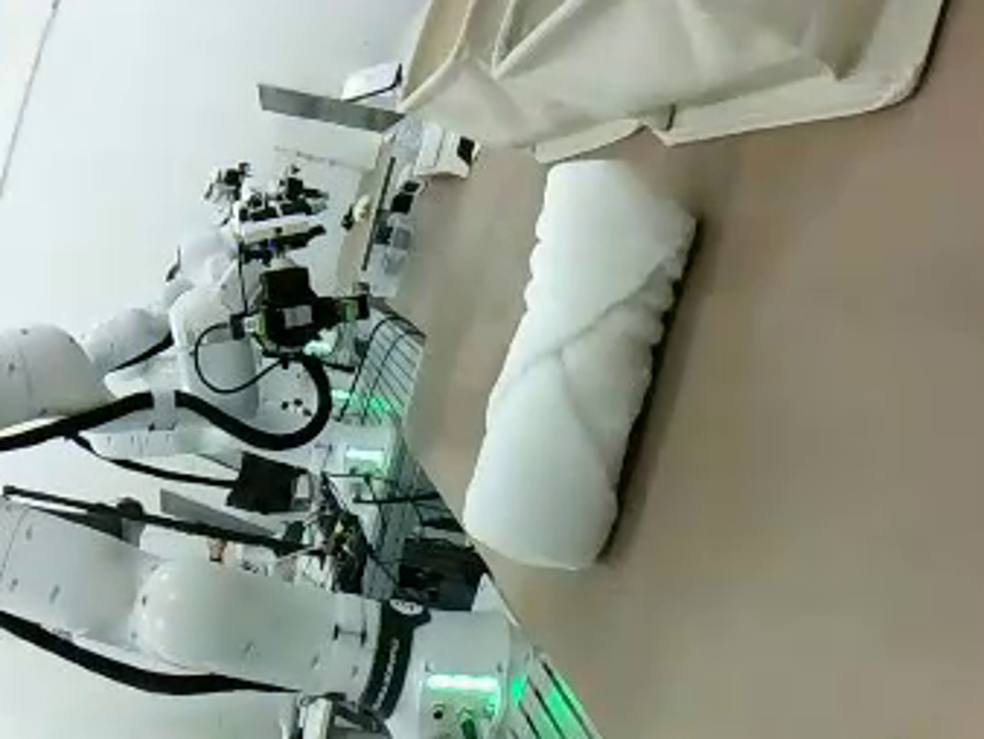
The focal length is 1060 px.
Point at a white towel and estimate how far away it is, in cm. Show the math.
Location: (612, 242)
Edge pixels: (526, 563), (630, 170)
Size in the image = sqrt((630 - 526)**2 + (563 - 170)**2) = 407 px
Physical size ~ 20.9 cm
Distance from the camera = focal length * physical size / size in the image = 1060 * 20.9 / 407 = 54.4 cm
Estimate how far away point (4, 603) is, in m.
0.941
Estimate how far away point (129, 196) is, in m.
4.715
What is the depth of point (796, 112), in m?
0.450
